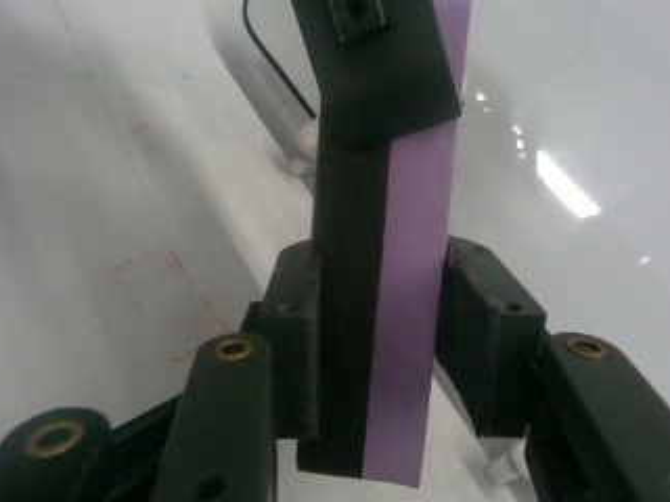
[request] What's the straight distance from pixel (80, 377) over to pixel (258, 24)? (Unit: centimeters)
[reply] Approx. 21.3 centimetres.
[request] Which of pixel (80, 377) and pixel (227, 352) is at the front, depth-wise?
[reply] Pixel (227, 352).
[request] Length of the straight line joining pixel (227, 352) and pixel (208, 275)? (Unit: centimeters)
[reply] Approx. 12.1 centimetres.
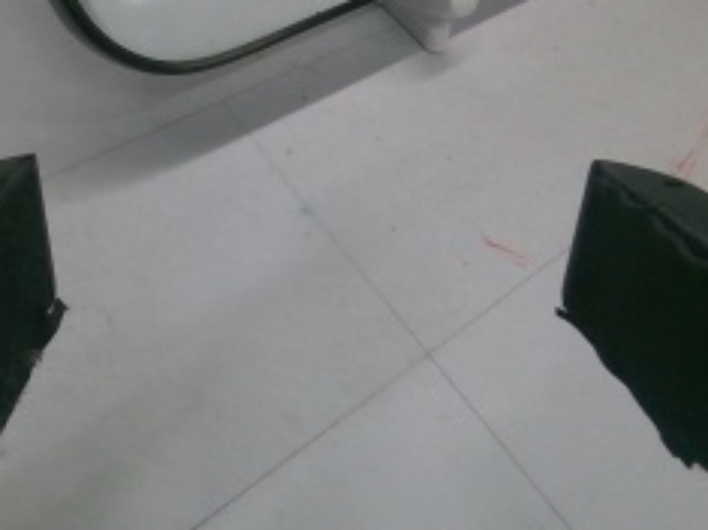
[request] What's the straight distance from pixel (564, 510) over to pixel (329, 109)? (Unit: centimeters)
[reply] Approx. 12.5 centimetres.
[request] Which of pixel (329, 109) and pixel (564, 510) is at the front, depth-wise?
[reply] Pixel (564, 510).
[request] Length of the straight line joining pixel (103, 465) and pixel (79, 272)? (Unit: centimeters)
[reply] Approx. 4.7 centimetres.
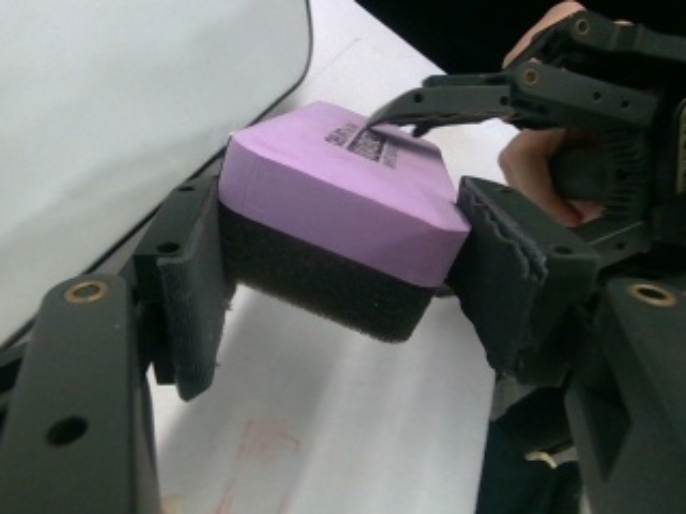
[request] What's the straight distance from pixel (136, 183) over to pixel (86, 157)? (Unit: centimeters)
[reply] Approx. 2.4 centimetres.
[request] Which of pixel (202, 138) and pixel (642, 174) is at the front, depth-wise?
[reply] Pixel (642, 174).
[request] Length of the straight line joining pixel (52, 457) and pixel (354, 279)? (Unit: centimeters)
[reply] Approx. 6.4 centimetres.
